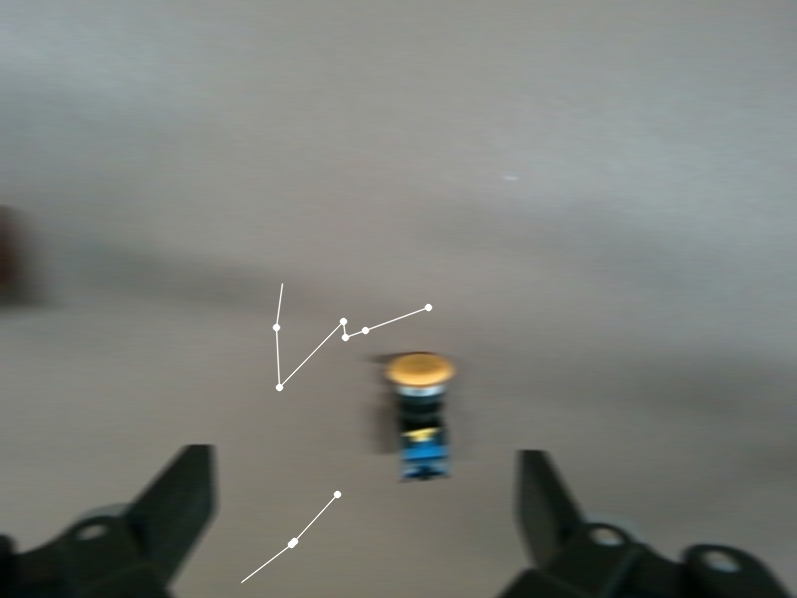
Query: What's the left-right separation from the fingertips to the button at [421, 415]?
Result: 0.024m right
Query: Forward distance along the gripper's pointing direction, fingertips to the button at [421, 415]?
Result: 0.156m
